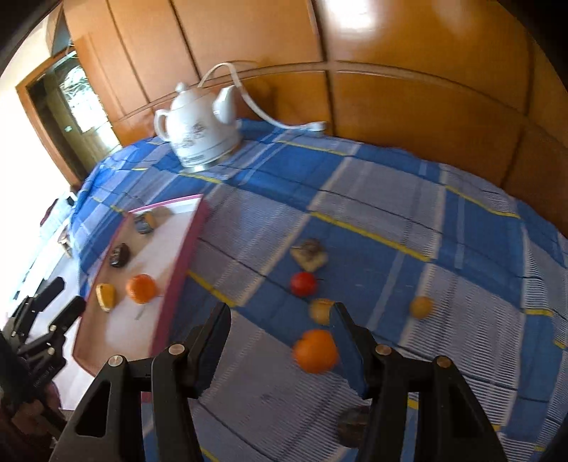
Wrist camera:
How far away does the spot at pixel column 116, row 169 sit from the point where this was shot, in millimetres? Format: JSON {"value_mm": 664}
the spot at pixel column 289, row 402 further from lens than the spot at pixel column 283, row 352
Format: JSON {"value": false}
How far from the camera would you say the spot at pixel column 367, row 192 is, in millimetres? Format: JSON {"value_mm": 291}
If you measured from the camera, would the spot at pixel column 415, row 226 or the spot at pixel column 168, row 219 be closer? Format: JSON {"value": "spot at pixel column 415, row 226"}
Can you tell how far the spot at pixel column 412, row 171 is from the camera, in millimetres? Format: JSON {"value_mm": 296}
